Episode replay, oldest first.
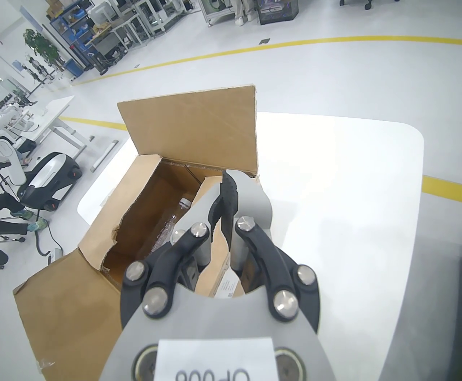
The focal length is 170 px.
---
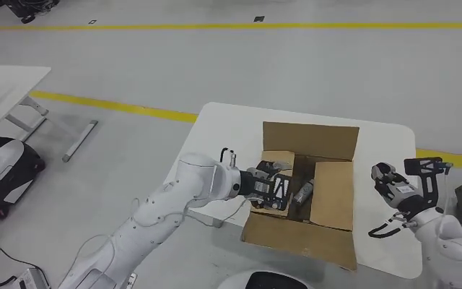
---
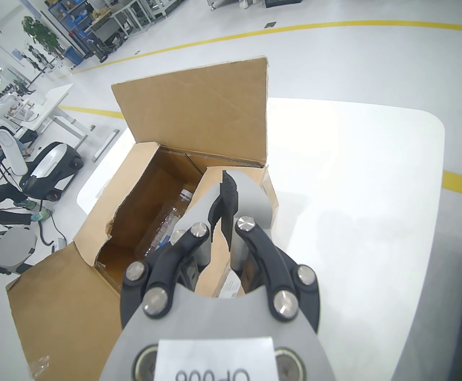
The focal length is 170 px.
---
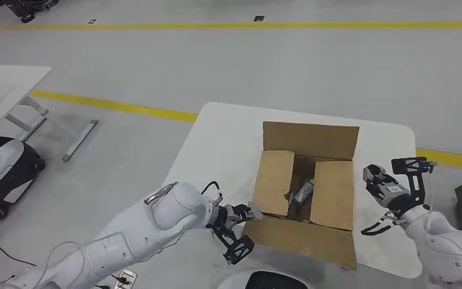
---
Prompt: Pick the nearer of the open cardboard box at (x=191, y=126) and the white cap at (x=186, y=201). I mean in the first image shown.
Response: open cardboard box

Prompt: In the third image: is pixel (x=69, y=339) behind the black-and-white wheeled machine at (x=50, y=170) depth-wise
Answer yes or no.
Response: No.

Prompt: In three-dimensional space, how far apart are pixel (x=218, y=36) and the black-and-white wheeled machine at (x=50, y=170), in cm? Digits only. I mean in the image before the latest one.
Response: 259

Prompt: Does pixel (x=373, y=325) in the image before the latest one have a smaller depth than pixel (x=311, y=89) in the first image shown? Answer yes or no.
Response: Yes.

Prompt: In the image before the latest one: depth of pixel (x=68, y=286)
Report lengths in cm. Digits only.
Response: 24

